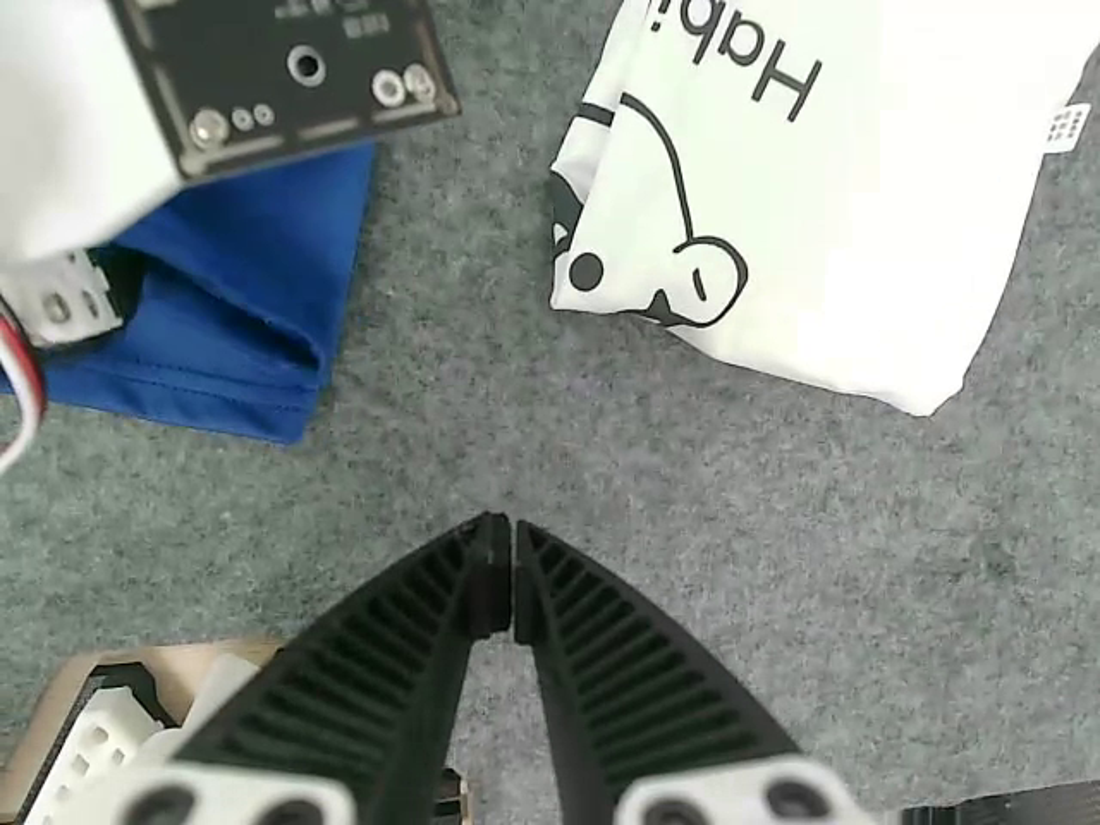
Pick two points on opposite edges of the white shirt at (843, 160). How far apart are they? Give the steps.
Actual span ~ 14.2 cm
Edges: (591, 80), (1025, 218)
Span in pixels = sqrt((1025 - 591)**2 + (218 - 80)**2) = 455 px
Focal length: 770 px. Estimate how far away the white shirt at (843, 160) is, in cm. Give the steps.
Depth = focal length * actual span / span in pixels = 770 * 14.2 / 455 = 24.0 cm
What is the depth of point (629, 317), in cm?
25.7
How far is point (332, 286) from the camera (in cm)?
22.3
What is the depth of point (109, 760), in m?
0.23
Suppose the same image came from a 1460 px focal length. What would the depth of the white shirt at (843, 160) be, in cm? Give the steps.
Depth = focal length * actual span / span in pixels = 1460 * 14.2 / 455 = 45.6 cm
